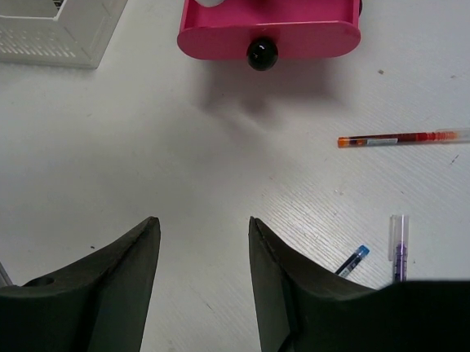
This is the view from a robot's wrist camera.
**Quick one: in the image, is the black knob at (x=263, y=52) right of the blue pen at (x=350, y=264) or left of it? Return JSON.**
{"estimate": "left"}

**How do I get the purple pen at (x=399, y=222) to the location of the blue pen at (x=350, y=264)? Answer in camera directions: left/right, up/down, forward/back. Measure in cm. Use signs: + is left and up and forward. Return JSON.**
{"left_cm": 5.1, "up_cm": -3.9, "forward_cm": -0.7}

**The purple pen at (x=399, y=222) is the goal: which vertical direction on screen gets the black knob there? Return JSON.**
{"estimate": "down"}

